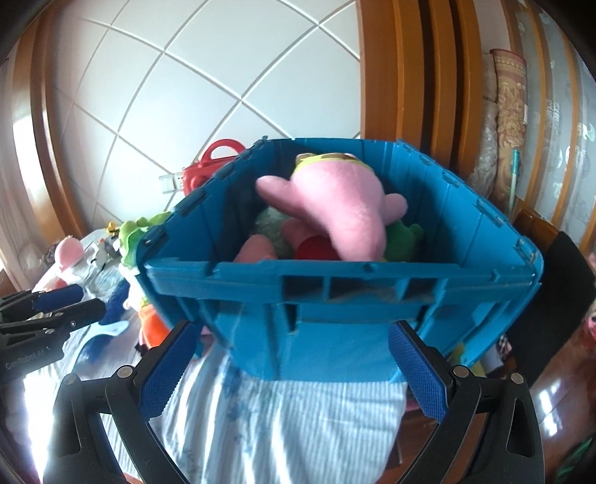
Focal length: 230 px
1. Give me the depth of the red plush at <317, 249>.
About 322mm
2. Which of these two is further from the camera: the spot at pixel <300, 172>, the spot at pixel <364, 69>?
The spot at pixel <364, 69>
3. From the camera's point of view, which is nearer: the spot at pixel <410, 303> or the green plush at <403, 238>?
The spot at pixel <410, 303>
